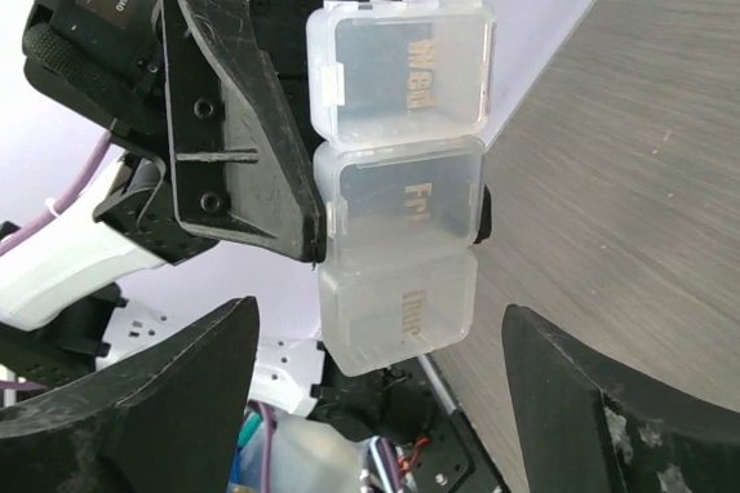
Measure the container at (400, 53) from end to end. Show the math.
Actual span: about 3.9 cm
Edge pixels: (309, 76), (490, 73)
Span in the image = sqrt((490 - 309)^2 + (76 - 73)^2) = 181 px
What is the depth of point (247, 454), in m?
0.91
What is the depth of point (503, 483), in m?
0.50
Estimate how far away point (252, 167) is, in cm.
15.4
